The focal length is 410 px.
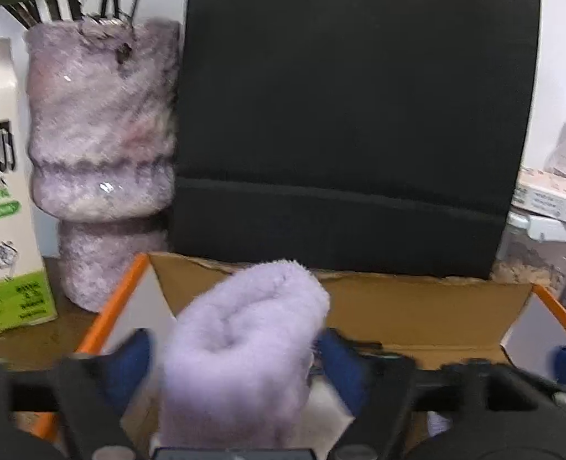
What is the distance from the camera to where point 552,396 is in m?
0.079

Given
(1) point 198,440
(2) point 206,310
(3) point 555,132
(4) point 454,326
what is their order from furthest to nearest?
(3) point 555,132 → (4) point 454,326 → (2) point 206,310 → (1) point 198,440

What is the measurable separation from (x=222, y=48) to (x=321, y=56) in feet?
0.211

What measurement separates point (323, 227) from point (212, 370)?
0.638 feet

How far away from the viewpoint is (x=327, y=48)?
9.79 inches

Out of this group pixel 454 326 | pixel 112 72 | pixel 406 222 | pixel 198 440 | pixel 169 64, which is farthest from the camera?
pixel 454 326

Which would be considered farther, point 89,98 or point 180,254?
point 180,254

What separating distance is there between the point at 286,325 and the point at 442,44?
0.219m

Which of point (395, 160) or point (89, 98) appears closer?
point (89, 98)

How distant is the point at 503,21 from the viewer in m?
0.227

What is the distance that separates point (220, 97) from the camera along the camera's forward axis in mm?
261

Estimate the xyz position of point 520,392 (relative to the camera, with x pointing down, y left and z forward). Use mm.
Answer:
(37, -57, 80)

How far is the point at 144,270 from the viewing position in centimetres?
27.7

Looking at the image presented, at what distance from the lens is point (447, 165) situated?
27.3 centimetres

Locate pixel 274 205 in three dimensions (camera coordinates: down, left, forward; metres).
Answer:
(-0.017, 0.006, 0.287)

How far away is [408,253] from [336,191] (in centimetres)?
7.3

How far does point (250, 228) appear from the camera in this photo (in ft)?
0.961

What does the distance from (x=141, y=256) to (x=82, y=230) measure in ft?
0.197

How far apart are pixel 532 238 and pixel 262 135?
22.7 cm

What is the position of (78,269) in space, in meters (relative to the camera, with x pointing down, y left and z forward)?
(0.032, 0.167, 0.309)

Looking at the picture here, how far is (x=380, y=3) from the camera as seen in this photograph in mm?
235

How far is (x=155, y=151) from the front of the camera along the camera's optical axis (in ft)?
0.922
